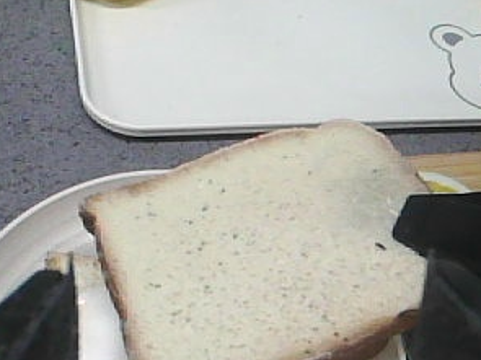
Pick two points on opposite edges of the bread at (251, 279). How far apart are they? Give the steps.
True size ≈ 11.3 cm
Endpoints: (124, 327), (392, 228)
Apparent size = √((392 - 124)² + (327 - 228)²) = 286 px
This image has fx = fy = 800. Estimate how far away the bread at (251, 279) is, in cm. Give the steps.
Distance = focal length × true size / apparent size = 800 × 11.3 / 286 = 31.6 cm
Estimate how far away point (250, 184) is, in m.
0.335
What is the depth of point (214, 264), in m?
0.314
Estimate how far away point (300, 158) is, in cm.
34.4
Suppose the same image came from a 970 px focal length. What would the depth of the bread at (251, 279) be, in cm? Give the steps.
Distance = focal length × true size / apparent size = 970 × 11.3 / 286 = 38.3 cm
